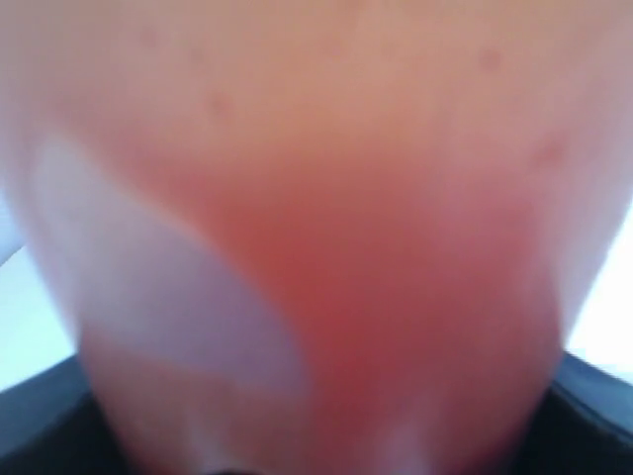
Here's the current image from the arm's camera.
From the camera, how far is the spot at pixel (592,329) (cm)?
Answer:
18.3 cm
Is it the spot at pixel (19,302) or the spot at pixel (611,338) that's closer to the camera?
Answer:
the spot at pixel (611,338)
How far away from the viewer does the spot at pixel (32,324) sit (cm)?
Answer:
28.5 cm
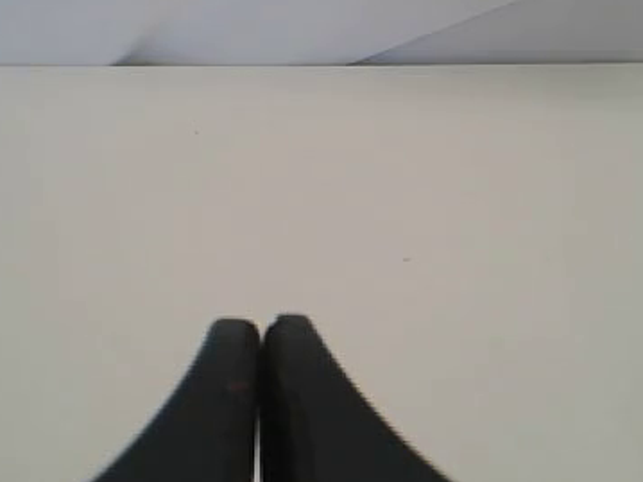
From the camera, how far is the spot at pixel (378,219) (cm)?
Answer:
52.1 cm
Is it the spot at pixel (235,312) or the spot at pixel (479,120) that's closer to the camera?
Answer:
the spot at pixel (235,312)
How far away from the viewer does the spot at pixel (568,432) sit (cm)?
Answer:
38.8 cm
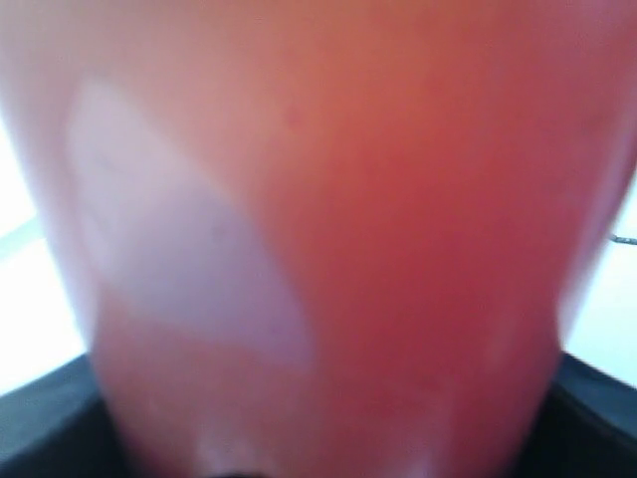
From the camera, how far is the spot at pixel (621,306) (cm)?
Answer:
30.0 cm
Is it the spot at pixel (29,337) or the spot at pixel (600,272) that's closer to the camera?
Answer:
the spot at pixel (29,337)
How far away from the viewer does the spot at pixel (51,313) sit (cm)?
Answer:
27.0 cm
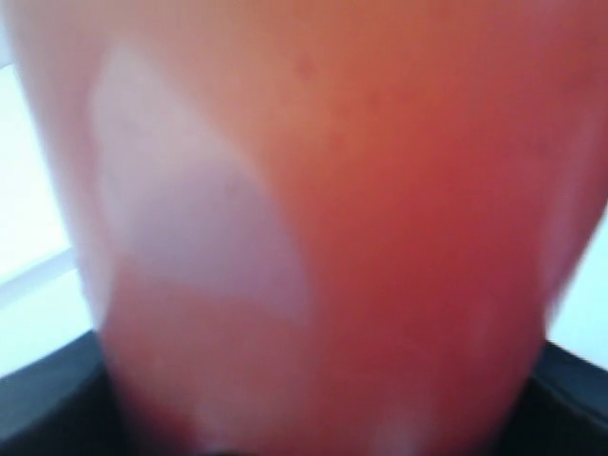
From the camera, how far is the spot at pixel (56,313) (cm)?
Answer:
28.6 cm
Is it the spot at pixel (21,194) or the spot at pixel (25,279) that's closer to the camera?
Answer:
the spot at pixel (25,279)
How far away from the viewer does the spot at pixel (55,325) sit (cm)?
Answer:
28.0 cm
